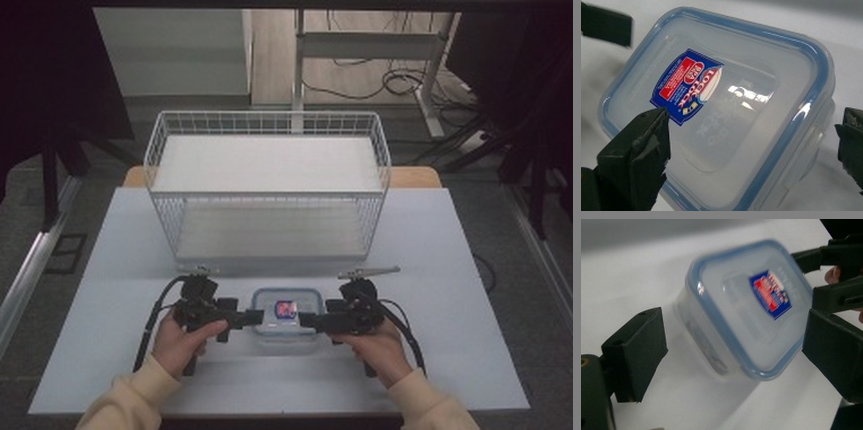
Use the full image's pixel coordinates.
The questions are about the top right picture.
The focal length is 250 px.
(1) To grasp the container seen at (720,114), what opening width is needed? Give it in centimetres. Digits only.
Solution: 9.3
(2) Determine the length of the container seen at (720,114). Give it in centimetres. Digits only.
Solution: 13.1
